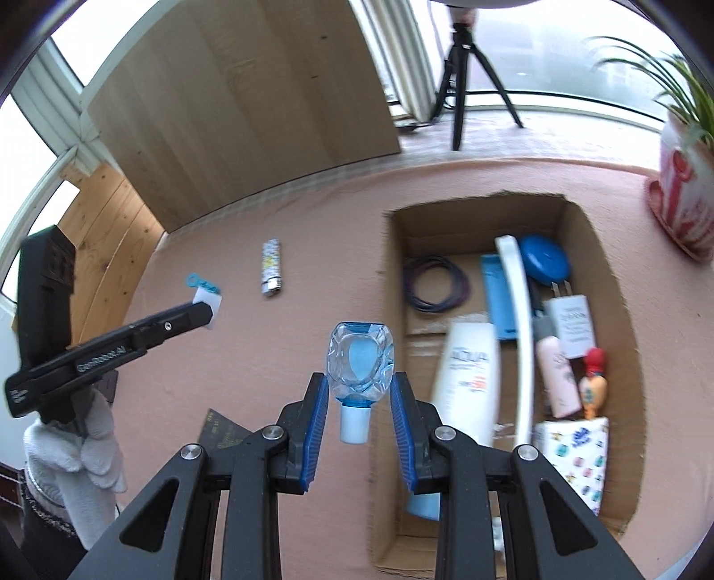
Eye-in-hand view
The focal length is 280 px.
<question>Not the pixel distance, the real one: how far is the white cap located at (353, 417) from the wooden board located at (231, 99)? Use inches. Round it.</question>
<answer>Looks like 18 in.</answer>
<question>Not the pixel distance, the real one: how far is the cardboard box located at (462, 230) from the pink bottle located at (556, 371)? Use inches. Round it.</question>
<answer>Looks like 5 in.</answer>
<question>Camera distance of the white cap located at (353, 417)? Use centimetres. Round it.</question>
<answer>It's about 11 cm away.</answer>
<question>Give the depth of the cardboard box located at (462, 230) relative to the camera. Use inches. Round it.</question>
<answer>9 in, roughly.</answer>
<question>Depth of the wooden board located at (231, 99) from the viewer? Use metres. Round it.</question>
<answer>Close to 0.29 m.</answer>
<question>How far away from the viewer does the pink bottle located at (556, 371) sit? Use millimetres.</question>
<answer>The depth is 143 mm.</answer>
